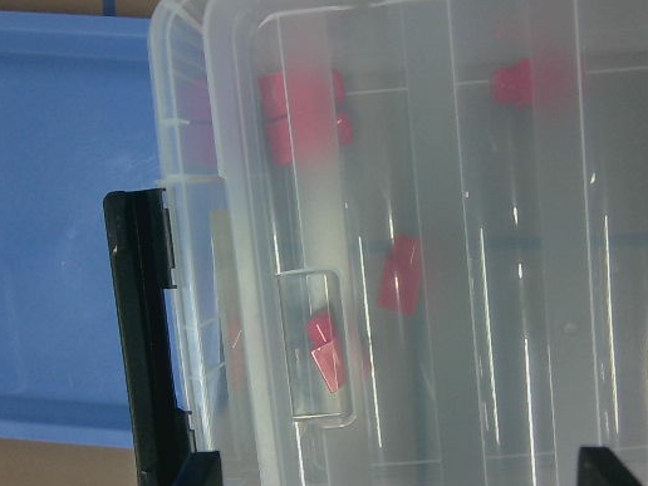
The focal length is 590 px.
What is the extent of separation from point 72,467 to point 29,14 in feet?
1.259

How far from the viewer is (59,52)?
48.3 centimetres

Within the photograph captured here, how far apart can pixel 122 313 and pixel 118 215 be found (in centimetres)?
5.1

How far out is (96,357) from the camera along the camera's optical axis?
51.7cm

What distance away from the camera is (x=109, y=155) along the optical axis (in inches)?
19.46

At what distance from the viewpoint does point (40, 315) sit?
1.698ft

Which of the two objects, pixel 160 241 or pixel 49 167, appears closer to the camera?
pixel 160 241

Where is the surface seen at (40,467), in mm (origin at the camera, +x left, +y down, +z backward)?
(253, 202, -538)

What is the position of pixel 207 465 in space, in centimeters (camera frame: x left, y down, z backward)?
(2.7, 5.2, -13.8)

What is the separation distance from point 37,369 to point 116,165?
7.63 inches

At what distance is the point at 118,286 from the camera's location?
1.015 feet

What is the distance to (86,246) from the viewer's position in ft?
1.660

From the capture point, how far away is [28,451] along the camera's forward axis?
0.536 m

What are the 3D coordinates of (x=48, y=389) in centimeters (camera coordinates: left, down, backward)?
(24.1, 12.9, -52.6)

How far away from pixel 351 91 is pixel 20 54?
0.887 ft

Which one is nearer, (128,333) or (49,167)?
(128,333)

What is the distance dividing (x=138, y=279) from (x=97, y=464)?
301 mm

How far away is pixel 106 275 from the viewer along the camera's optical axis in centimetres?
50.7

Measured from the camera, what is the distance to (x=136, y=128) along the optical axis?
0.489m
